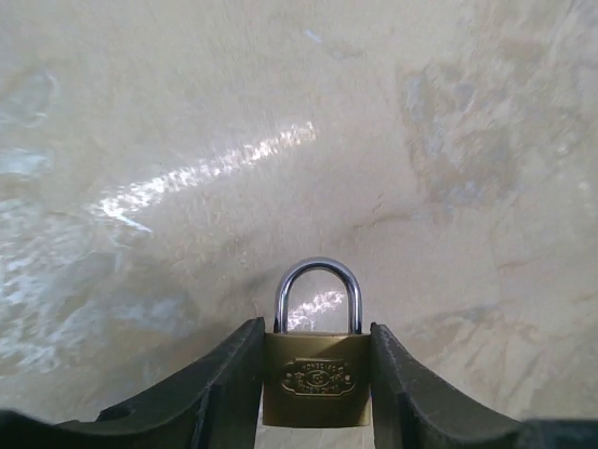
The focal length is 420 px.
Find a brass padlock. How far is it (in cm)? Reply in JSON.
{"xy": [317, 372], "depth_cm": 12.8}
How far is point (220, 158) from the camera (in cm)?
17.6
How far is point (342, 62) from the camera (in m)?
0.197
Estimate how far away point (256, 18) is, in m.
0.180
